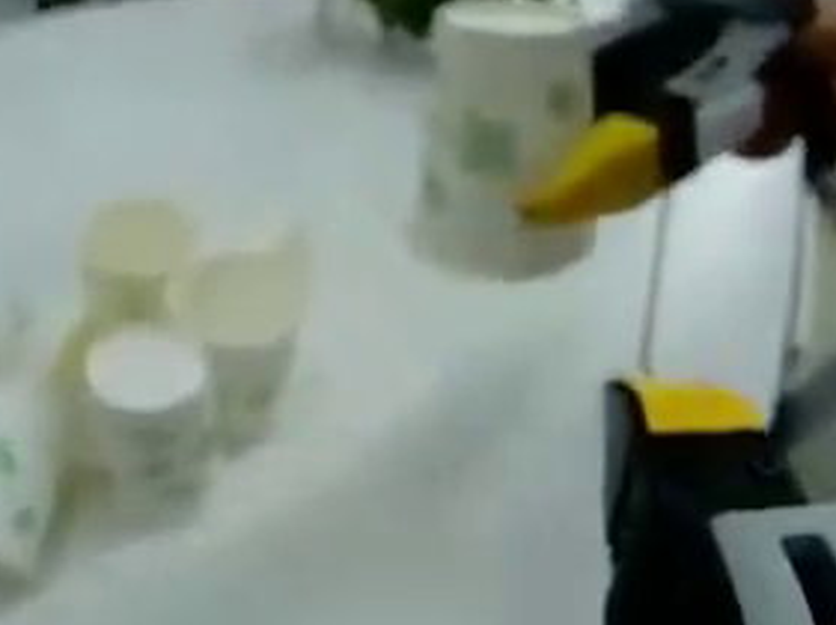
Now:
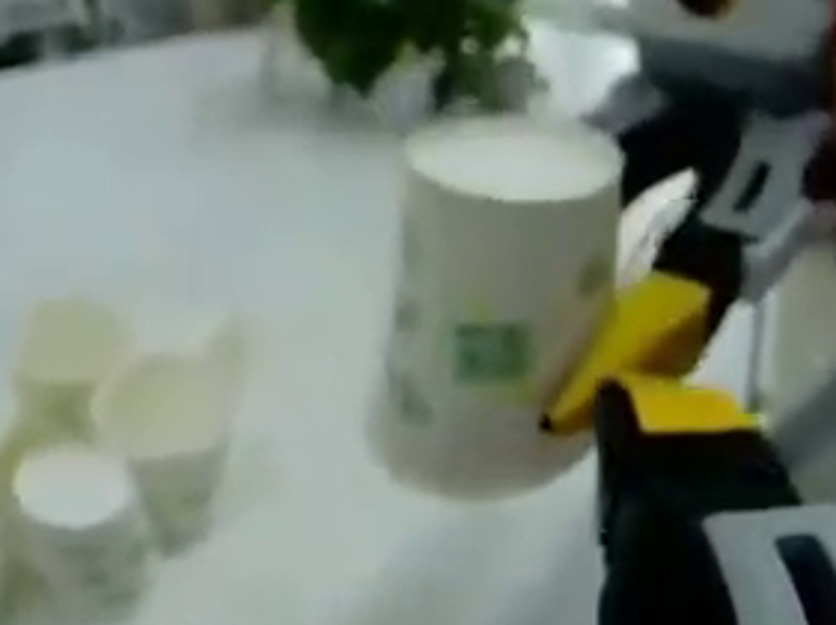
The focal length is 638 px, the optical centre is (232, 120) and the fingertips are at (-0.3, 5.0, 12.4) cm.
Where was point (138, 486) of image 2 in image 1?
[211, 372]
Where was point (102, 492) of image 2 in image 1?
[175, 375]
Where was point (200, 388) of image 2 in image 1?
[268, 290]
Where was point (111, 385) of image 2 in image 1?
[182, 278]
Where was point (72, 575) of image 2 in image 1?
[137, 465]
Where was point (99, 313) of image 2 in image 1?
[167, 213]
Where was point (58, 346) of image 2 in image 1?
[127, 242]
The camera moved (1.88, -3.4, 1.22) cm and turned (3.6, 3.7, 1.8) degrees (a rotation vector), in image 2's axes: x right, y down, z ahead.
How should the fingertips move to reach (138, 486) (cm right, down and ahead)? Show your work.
Same point in image 1: (211, 372)
Lens distortion: too large to triangulate
Estimated depth ≈ 26.0 cm
Right of the camera ≈ -4.4 cm
Down from the camera ≈ 17.1 cm
Offset = (right, down, depth) - fingertips = (-4.4, 17.1, 26.0) - (-0.3, 5.0, 12.4) = (-4.1, 12.1, 13.6) cm
Between the fingers? no
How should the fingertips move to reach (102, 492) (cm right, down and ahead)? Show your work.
Same point in image 1: (175, 375)
Lens distortion: too large to triangulate
Estimated depth ≈ 23.6 cm
Right of the camera ≈ -5.6 cm
Down from the camera ≈ 16.0 cm
Offset = (right, down, depth) - fingertips = (-5.6, 16.0, 23.6) - (-0.3, 5.0, 12.4) = (-5.3, 11.0, 11.2) cm
Between the fingers? no
